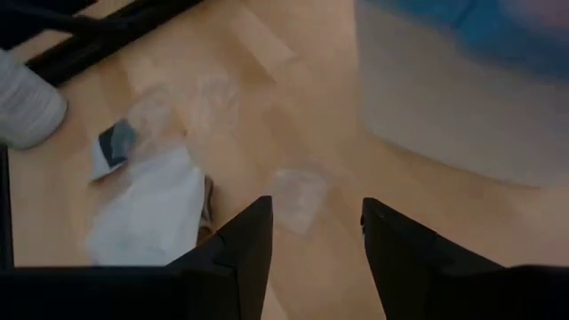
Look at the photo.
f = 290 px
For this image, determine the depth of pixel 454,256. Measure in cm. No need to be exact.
6 cm.
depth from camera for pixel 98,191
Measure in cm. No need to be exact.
38 cm.
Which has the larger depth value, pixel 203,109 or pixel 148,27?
Pixel 148,27.
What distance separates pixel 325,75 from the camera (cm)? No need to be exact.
40 cm.
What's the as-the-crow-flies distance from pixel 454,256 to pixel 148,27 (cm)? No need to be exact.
59 cm.
